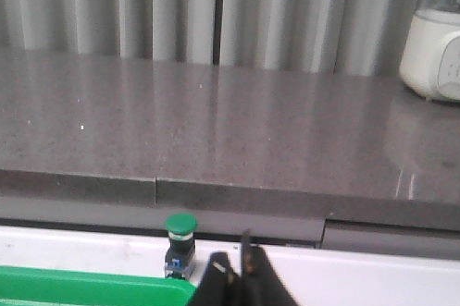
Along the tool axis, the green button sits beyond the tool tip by 0.374 m.
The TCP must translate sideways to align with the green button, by 0.064 m to the left.
